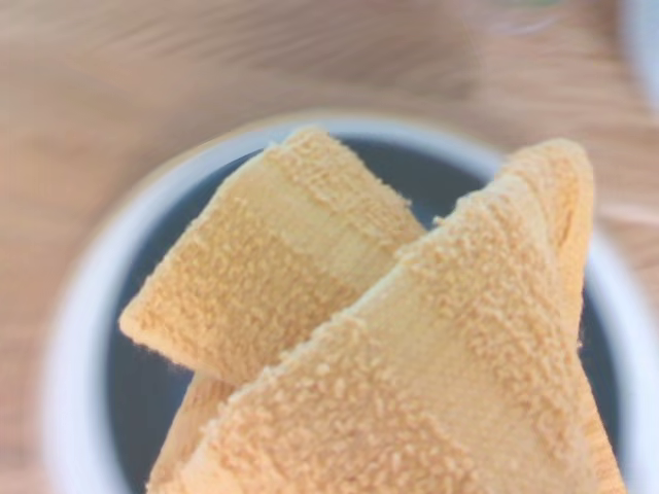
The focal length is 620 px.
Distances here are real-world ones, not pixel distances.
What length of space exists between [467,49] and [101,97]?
18.9 cm

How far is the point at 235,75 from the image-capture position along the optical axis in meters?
0.312

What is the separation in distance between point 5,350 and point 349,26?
22.7 cm

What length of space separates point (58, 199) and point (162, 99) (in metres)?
0.068

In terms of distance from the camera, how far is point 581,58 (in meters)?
0.338

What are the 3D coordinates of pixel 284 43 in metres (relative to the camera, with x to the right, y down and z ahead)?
(-0.028, -0.107, 0.321)

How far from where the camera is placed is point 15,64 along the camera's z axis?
0.303 metres

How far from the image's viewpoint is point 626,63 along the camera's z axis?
0.340 m

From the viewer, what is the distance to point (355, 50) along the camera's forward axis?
0.324m

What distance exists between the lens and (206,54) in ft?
1.029

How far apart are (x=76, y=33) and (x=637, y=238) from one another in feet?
0.979

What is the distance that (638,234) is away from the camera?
313 millimetres

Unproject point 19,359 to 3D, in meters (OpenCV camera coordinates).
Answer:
(-0.135, 0.046, 0.263)

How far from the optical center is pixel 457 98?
323 millimetres

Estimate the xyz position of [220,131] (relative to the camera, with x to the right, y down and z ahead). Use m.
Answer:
(-0.057, -0.058, 0.301)

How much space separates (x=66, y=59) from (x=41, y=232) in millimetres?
89

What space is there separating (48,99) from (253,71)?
99 millimetres

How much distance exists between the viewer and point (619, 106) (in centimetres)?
33.2
